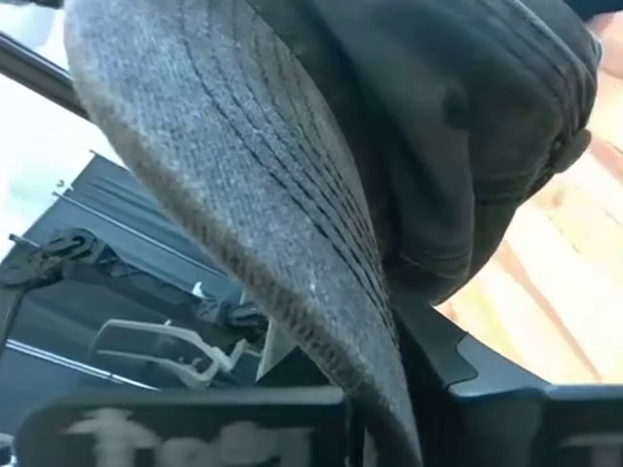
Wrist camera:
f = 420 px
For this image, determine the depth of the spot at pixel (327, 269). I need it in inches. 2.7 inches
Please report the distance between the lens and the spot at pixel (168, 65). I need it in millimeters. 65 millimeters
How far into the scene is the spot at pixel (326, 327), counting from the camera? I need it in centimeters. 6.2 centimeters
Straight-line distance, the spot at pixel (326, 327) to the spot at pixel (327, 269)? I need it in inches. 0.4 inches
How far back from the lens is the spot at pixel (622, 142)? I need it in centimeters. 35.0 centimeters
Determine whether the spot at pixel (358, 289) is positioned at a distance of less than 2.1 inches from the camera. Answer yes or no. no
